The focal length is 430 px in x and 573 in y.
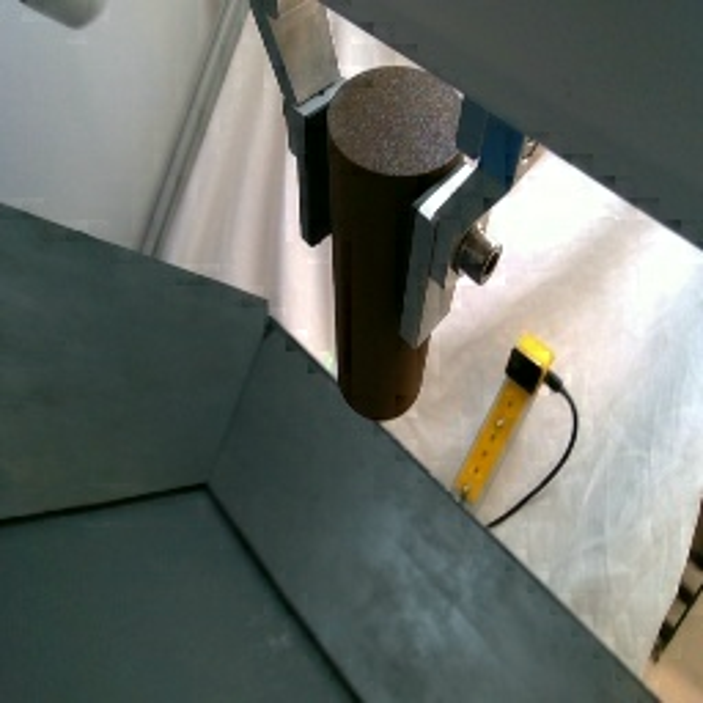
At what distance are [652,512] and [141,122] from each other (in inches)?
38.26

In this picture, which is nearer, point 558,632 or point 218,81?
point 558,632

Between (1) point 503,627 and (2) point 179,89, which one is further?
(2) point 179,89

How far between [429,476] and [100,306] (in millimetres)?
405

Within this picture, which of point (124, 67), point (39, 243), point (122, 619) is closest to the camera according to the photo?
point (122, 619)

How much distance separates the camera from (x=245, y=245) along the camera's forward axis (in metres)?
0.860

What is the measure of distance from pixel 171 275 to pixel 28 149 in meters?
0.454

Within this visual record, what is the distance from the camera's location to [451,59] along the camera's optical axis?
0.076m

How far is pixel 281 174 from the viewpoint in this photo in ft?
2.720

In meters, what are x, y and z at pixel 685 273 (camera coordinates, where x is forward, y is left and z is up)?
(0.507, -0.407, 0.073)

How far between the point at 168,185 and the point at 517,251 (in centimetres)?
72.2

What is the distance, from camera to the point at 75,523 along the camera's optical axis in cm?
39.5

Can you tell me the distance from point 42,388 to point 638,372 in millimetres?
630

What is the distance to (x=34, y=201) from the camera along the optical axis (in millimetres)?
782

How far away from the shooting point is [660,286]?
51.5 cm

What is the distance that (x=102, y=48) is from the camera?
30.43 inches

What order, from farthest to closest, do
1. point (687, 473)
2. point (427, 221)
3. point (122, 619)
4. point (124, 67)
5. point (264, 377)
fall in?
point (124, 67) > point (264, 377) > point (687, 473) > point (122, 619) > point (427, 221)

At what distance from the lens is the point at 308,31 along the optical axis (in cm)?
12.1

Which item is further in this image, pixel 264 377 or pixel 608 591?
pixel 264 377

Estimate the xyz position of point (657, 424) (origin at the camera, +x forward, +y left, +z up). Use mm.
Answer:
(465, -344, -57)

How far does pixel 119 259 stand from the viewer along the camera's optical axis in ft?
1.530

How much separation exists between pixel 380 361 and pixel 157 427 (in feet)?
1.309

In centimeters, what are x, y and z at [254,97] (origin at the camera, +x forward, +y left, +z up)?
(87.1, 18.2, 39.3)
